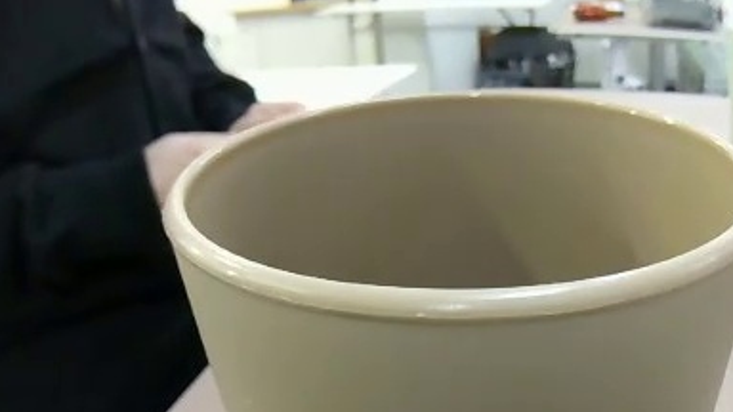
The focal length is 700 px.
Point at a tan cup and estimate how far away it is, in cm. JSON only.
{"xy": [468, 300], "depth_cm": 6.0}
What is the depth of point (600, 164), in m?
0.118
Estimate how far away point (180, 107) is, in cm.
54.8
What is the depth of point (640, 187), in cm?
11.2
